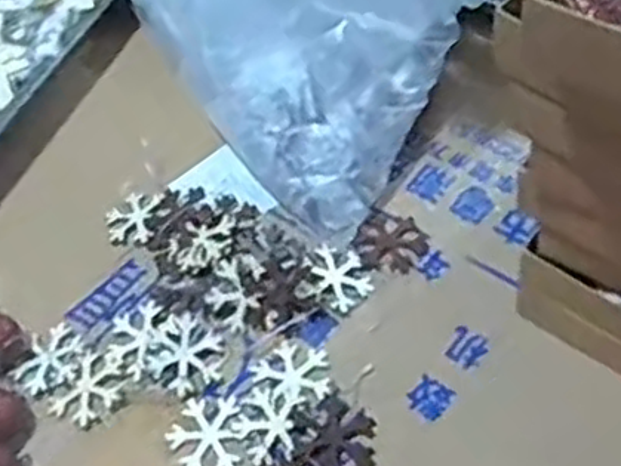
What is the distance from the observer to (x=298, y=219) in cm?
69.7

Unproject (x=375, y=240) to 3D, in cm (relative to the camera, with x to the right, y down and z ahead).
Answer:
(4.8, 0.5, 69.6)

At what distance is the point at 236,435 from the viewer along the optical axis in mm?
610

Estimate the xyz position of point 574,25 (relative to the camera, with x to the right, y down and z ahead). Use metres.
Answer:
(0.106, -0.083, 0.374)

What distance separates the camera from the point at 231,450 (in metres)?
0.61

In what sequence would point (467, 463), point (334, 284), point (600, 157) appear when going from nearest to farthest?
point (600, 157), point (467, 463), point (334, 284)

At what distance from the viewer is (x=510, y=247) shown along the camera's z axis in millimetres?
687

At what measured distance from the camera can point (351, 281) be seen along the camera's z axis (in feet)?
2.22

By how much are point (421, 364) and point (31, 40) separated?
428 millimetres

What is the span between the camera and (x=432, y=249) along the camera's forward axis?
2.269 feet

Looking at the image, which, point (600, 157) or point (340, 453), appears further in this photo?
point (340, 453)

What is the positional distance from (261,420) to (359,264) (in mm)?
136

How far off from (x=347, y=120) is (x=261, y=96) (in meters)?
0.07

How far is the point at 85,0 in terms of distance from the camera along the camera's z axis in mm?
789

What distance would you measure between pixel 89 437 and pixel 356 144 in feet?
0.89

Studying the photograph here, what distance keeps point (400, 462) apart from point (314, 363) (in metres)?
0.09

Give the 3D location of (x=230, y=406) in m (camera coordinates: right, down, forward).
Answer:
(-0.053, 0.112, 0.626)

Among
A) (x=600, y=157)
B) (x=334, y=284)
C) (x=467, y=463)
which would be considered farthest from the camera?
(x=334, y=284)

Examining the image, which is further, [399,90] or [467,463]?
[399,90]

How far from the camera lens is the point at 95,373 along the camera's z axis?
0.64 meters

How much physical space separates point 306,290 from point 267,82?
15.4cm

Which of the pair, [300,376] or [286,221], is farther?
[286,221]

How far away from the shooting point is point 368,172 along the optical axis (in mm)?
691
